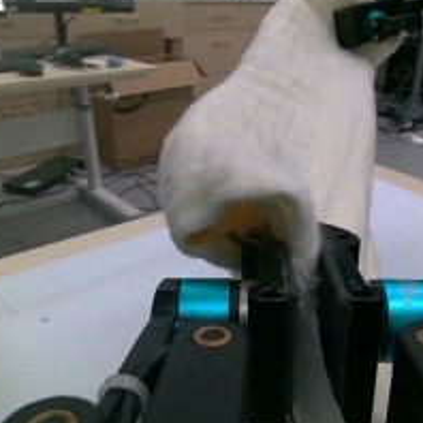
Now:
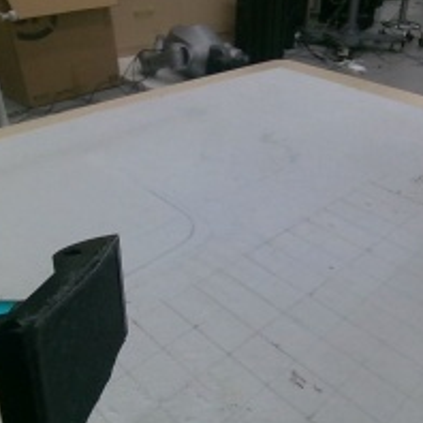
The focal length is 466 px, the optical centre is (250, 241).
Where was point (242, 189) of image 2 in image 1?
hidden
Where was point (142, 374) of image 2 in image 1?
hidden
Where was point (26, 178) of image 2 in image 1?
[170, 267]
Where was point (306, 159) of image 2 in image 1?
[376, 261]
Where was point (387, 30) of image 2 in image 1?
out of view
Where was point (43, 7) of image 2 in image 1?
[138, 86]
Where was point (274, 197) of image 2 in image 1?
hidden
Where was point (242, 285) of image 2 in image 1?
hidden
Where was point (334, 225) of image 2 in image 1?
hidden
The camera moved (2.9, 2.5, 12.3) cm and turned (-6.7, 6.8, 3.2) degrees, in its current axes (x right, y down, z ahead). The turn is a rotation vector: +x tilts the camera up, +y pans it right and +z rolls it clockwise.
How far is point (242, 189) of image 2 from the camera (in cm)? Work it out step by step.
In image 1: hidden, so can't triangulate
Estimated depth: about 34.2 cm
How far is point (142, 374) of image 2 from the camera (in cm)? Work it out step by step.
In image 1: hidden, so can't triangulate
Estimated depth: about 20.4 cm
